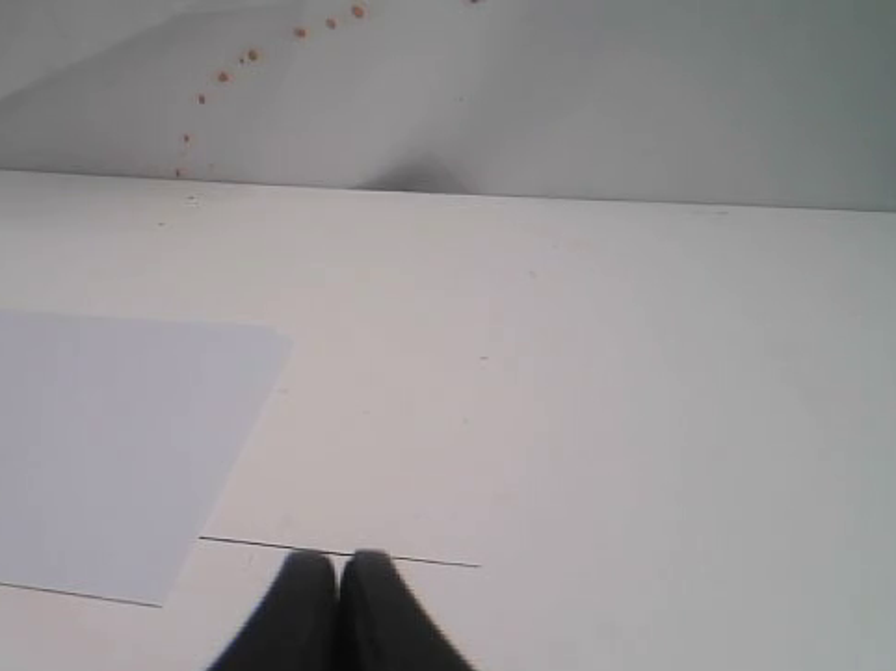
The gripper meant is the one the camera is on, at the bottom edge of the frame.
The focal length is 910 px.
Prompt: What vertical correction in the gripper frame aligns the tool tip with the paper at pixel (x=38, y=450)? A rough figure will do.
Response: Down: 10 cm.

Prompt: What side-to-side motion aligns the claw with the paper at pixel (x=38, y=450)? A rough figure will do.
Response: Left: 13 cm.

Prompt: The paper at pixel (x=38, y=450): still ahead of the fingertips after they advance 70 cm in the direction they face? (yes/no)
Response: No.

